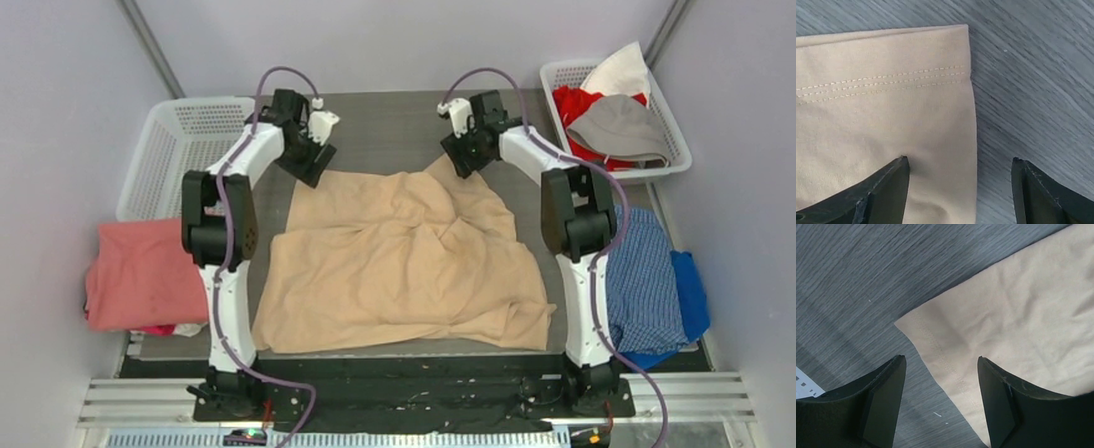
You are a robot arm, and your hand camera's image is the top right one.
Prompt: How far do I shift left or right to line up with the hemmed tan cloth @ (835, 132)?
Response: Left: 61 mm.

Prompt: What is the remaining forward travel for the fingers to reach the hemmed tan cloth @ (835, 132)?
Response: 11 mm.

